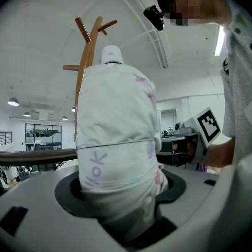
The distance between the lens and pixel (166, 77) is 2.28 m.
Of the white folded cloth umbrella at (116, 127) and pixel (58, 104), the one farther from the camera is pixel (58, 104).
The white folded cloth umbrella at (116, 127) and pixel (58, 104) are 6.31 m apart.
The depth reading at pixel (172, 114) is 4.39 m.
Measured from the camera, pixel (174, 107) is 3.95 m away.
